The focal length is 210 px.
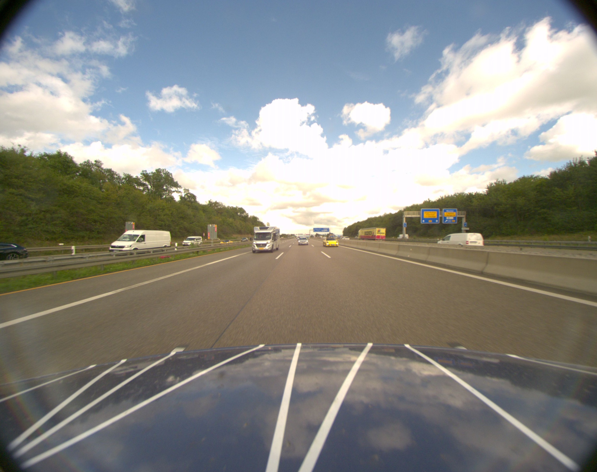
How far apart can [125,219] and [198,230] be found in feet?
70.3

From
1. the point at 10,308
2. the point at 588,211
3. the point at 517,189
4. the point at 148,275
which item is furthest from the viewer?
the point at 517,189

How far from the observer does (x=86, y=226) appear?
26161mm

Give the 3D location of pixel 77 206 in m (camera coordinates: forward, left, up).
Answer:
(25.73, 27.22, 3.95)

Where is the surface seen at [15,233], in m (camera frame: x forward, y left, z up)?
(19.36, 26.23, 0.46)

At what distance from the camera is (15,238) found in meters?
19.0

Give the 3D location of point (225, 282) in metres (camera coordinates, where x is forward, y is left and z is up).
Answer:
(7.92, 2.80, -1.66)

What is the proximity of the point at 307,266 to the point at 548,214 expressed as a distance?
2342 inches

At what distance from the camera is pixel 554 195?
40892 mm

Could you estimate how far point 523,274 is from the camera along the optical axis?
6.33m

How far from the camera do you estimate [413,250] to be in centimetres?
1260

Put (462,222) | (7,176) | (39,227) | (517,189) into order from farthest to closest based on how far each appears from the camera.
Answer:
(462,222)
(517,189)
(7,176)
(39,227)

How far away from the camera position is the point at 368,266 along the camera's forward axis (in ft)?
36.2

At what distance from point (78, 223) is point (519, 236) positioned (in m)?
78.3

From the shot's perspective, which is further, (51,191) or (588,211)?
(588,211)

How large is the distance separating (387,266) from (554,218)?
53769mm

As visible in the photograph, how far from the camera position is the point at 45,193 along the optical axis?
23.6m

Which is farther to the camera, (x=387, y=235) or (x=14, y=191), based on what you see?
(x=387, y=235)

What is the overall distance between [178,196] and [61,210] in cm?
4874

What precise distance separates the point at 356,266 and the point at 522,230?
59.3 meters

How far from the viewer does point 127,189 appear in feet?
136

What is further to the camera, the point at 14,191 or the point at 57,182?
the point at 57,182

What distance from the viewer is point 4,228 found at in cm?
1830
